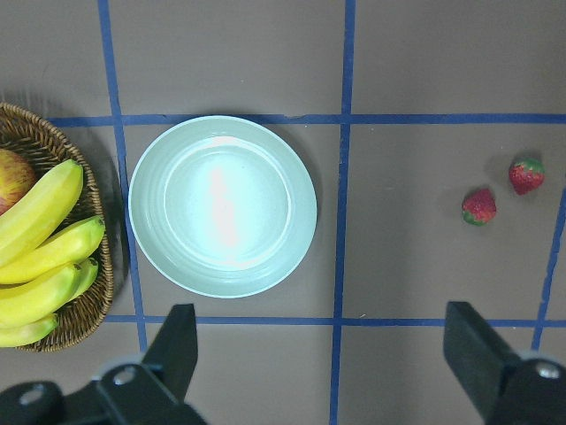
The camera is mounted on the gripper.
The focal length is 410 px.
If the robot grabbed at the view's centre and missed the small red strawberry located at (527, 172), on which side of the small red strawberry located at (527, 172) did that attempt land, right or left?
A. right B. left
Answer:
B.
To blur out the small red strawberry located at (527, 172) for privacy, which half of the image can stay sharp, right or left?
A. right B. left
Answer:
B.
